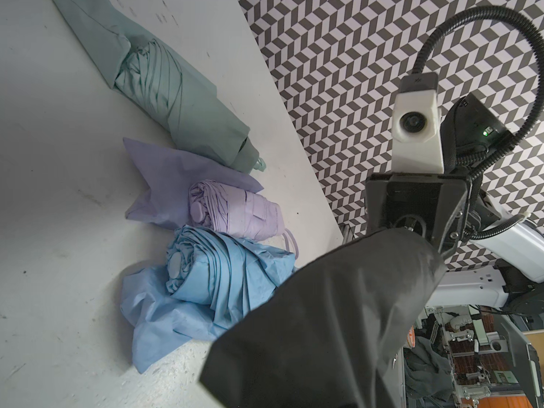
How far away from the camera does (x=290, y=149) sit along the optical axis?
0.59 m

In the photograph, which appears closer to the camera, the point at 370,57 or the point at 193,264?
the point at 193,264

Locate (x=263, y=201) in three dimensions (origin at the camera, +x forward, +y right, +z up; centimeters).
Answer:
(37.3, -0.9, 0.1)

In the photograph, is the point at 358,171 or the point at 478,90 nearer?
the point at 478,90

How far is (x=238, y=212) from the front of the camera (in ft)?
1.05

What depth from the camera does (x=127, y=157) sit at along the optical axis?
0.902 feet

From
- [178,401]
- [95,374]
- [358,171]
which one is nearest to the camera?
[95,374]

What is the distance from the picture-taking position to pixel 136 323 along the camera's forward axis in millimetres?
213

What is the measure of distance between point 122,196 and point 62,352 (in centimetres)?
12.0

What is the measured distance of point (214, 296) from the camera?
0.829 feet

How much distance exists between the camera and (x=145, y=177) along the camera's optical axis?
260 mm

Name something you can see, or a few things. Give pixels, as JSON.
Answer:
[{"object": "fabric", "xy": [330, 313]}]

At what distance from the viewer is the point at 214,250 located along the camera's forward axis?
24.6 centimetres

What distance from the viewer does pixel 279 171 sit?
51.4 centimetres

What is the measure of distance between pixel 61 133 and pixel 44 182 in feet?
0.14

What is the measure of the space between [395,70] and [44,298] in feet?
2.19

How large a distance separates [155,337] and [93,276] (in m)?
0.07

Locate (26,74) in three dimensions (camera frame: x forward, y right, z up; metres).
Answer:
(0.234, -0.182, 0.090)
